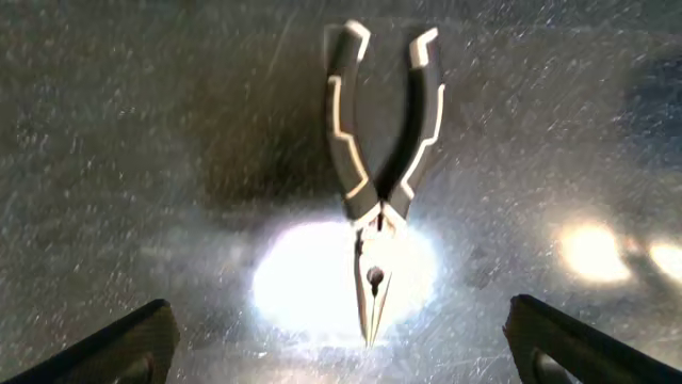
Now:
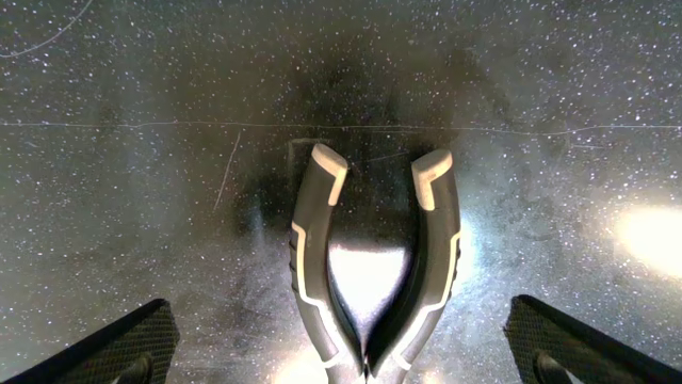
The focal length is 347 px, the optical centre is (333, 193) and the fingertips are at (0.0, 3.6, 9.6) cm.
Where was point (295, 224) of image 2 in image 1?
[332, 75]
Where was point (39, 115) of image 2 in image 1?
out of view
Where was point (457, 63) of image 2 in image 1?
out of view
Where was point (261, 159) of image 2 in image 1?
[303, 40]
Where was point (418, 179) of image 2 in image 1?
[415, 46]
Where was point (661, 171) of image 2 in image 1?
[566, 59]
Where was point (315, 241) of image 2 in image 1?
[348, 87]
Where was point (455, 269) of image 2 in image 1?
[442, 113]
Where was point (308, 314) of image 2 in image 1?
[339, 150]
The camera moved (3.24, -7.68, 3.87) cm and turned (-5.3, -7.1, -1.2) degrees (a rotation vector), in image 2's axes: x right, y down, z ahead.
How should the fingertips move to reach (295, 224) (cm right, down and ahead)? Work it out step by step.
Match in image 1: (332, 75)
Lens distortion: small
Without the rotation = (332, 75) rotated by (5.3, 7.1, 1.2) degrees = (379, 37)
Parallax in y = 37 - 224 = -187 px
Pixels from centre = 37 - 193 = -156 px
Depth = (focal length * move down - pixels from centre * move ahead) / parallax = (347 * (-7.68) - (-156) * 3.87) / (-187) = (-2664.96 - (-603.72)) / (-187) = -2061.24 / (-187) = 11.0 cm
Right of the camera = (x - centre x) * depth / focal length = (295 - 333) * 11.0 / 347 = -1.2 cm
Down from the camera = (y - centre y) * depth / focal length = (224 - 193) * 11.0 / 347 = 1.0 cm
From the fingertips = (right, down, depth) - fingertips = (-1.2, 1.0, 11.0) - (0.0, 3.6, 9.6) = (-1.2, -2.6, 1.4) cm
Would the fingertips close on that exact spot? no
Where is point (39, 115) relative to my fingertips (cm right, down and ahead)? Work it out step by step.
Match in image 1: out of view, so can't triangulate
Depth by eye ≈ 11.4 cm
Right of the camera = (x - centre x) * depth / focal length = (39 - 333) * 11.4 / 347 = -9.7 cm
Down from the camera = (y - centre y) * depth / focal length = (115 - 193) * 11.4 / 347 = -2.6 cm
From the fingertips = (right, down, depth) - fingertips = (-9.7, -2.6, 11.4) - (0.0, 3.6, 9.6) = (-9.7, -6.2, 1.8) cm
Would the fingertips close on that exact spot? no
